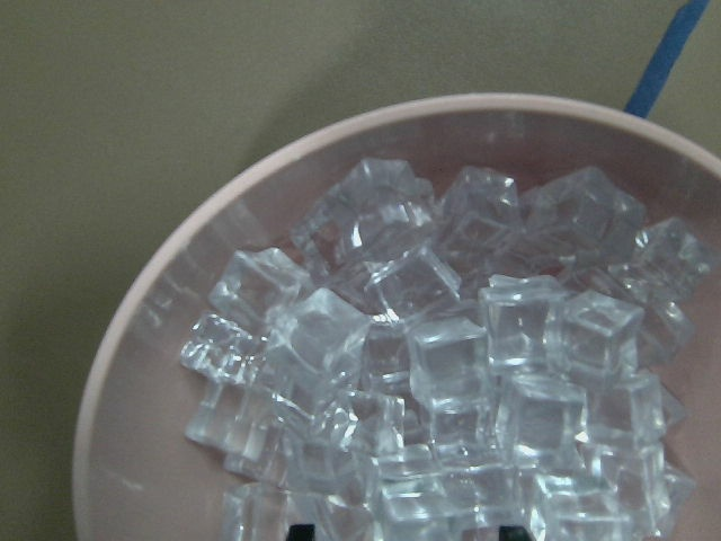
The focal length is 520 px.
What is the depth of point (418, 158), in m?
0.149
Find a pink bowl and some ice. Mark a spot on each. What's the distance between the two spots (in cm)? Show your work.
Pink bowl: pixel (147, 484), depth ≈ 15.6 cm
Ice: pixel (264, 281), depth ≈ 16.1 cm
Difference across the image ≈ 7.0 cm
Depth difference = 16.1 - 15.6 = 0.5 cm
Distance = √(difference across the image² + depth difference²) = √(7.0² + 0.5²) = 7.0 cm
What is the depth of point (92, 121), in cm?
20.3
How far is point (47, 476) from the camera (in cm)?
22.7
